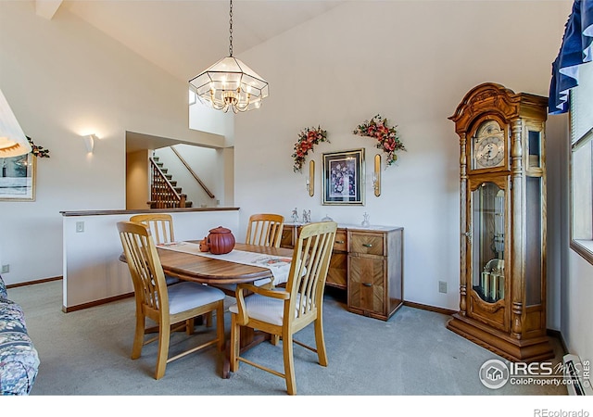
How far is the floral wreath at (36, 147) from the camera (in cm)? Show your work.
Endpoints: (26, 139), (50, 154)
True size ≈ 39.1 cm
Size in the image = √((50 - 26)² + (154 - 139)²) = 28 px
Focal length ≈ 310 px
Depth = focal length × true size / size in the image = 310 × 39.1 / 28 = 432.9 cm
